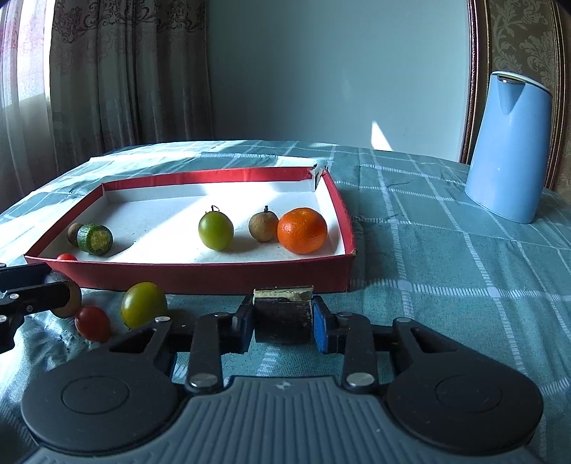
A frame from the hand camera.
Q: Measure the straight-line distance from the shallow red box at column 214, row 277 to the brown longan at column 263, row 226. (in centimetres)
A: About 8.2 cm apart.
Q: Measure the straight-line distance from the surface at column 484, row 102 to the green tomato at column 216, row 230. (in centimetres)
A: About 95.2 cm apart.
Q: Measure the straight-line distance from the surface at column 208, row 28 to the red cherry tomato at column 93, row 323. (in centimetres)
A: About 151.0 cm apart.
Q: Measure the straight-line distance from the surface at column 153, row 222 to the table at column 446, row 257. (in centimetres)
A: About 32.3 cm apart.
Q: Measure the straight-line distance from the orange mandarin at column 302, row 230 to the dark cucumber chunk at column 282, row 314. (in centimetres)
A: About 10.4 cm apart.
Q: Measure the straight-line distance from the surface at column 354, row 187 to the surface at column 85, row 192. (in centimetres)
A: About 47.5 cm apart.
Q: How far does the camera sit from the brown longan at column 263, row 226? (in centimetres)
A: About 24.5 cm from the camera.
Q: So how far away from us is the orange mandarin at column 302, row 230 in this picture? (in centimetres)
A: The depth is 22.1 cm.
